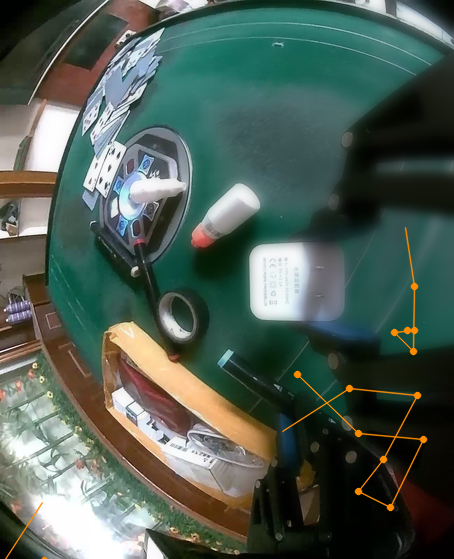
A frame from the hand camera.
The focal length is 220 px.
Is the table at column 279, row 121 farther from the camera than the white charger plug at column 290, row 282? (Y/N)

Y

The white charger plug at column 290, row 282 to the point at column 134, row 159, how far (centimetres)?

approximately 27.1 cm

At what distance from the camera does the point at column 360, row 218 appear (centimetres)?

approximately 7.1 cm

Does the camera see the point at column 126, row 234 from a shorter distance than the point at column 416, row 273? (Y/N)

N

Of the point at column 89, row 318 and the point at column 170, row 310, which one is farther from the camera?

the point at column 89, row 318

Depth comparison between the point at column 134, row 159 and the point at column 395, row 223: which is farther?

the point at column 134, row 159

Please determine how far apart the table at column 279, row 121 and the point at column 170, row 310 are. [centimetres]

approximately 22.9 cm

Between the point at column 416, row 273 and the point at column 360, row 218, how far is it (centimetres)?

approximately 11.3 cm

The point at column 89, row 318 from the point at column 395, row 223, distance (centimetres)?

approximately 49.6 cm

